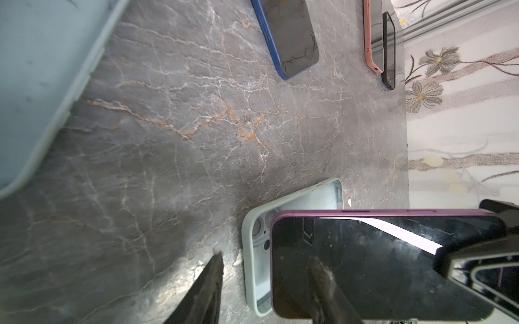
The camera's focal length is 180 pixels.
(1) Lateral offset, tool tip to the phone seen at (365, 266)?
Solution: Right by 6.3 cm.
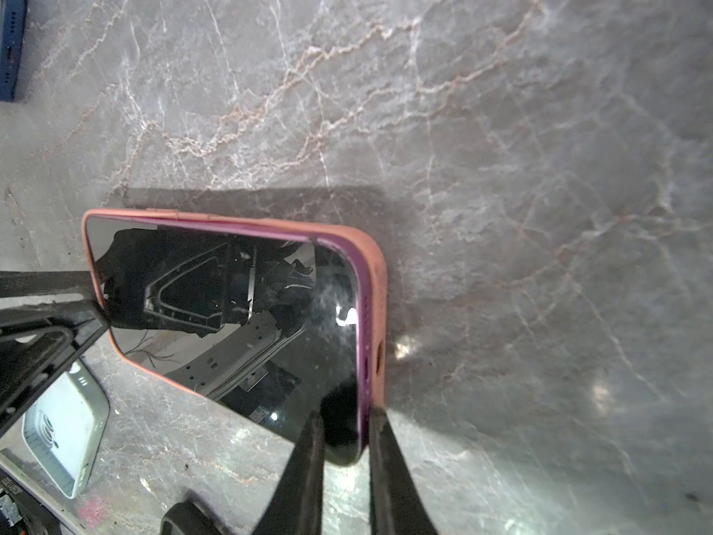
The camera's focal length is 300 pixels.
(2) Lateral offset, tool tip to the phone seen at (230, 314)?
Solution: Left by 4.0 cm.
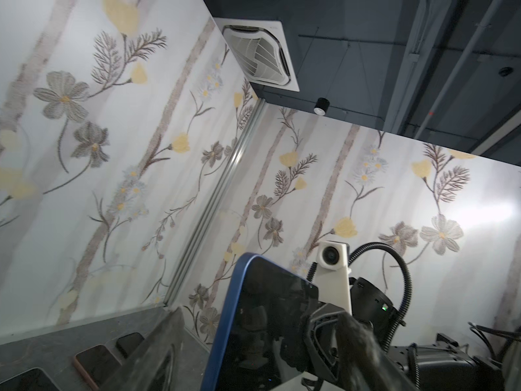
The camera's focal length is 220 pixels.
(3) Lateral offset, tool tip to the phone seen at (264, 323)?
Solution: Right by 0.3 cm.
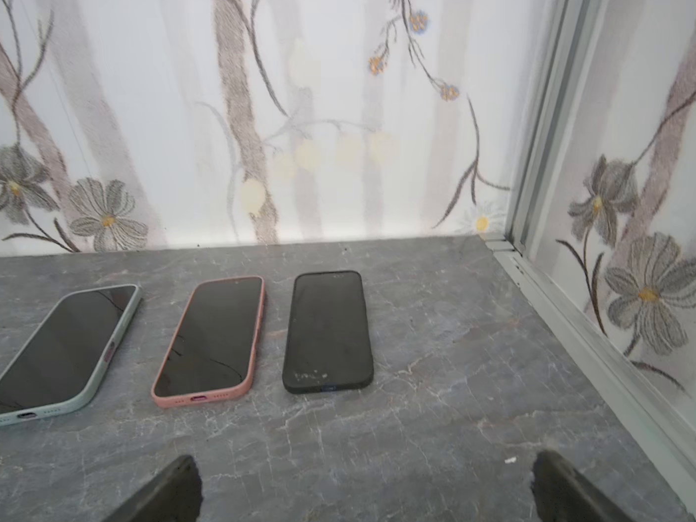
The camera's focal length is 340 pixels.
(4) Lateral offset, tool tip to the pink case seen at (205, 398)?
Solution: Left by 11.9 cm.
